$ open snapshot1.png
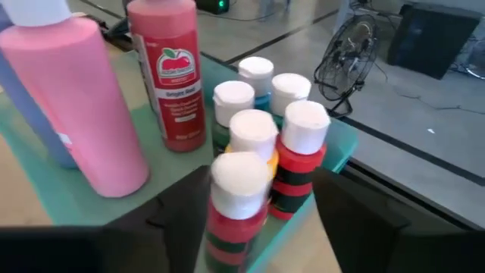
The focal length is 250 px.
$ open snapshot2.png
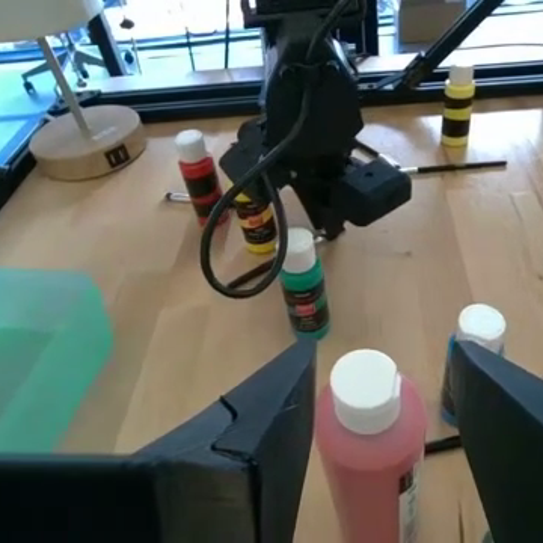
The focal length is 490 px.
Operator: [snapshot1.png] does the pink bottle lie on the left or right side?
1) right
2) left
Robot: 2
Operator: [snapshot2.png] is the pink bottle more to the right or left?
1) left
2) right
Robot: 2
